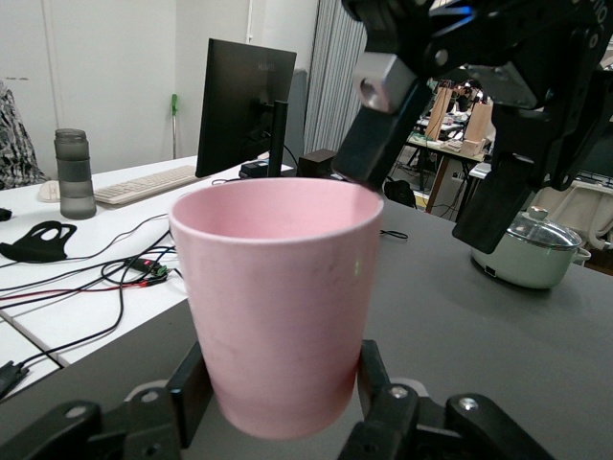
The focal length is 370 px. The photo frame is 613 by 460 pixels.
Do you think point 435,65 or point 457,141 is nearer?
point 435,65

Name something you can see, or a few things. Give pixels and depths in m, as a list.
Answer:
- cup (277, 306): 0.098 m

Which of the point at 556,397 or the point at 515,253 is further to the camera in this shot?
the point at 515,253

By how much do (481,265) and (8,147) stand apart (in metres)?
1.573

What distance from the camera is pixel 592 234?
1.854 metres

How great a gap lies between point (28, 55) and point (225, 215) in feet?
7.498

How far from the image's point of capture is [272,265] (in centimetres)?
9.2

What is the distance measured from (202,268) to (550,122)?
0.187m

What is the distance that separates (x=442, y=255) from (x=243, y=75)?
73.4 centimetres

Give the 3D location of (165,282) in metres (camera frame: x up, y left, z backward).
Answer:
(-0.099, 0.297, -0.759)

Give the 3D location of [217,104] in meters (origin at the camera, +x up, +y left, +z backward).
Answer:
(0.305, 0.217, -0.874)

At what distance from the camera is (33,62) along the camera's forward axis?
1.815m

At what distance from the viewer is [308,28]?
98.02 inches

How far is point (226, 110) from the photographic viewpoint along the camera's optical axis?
2.997 ft

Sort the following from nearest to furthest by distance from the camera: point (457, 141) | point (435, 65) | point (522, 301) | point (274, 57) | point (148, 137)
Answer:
point (435, 65) → point (522, 301) → point (274, 57) → point (148, 137) → point (457, 141)

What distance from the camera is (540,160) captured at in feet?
0.652

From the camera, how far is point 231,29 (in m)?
2.217

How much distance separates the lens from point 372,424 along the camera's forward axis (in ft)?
0.306
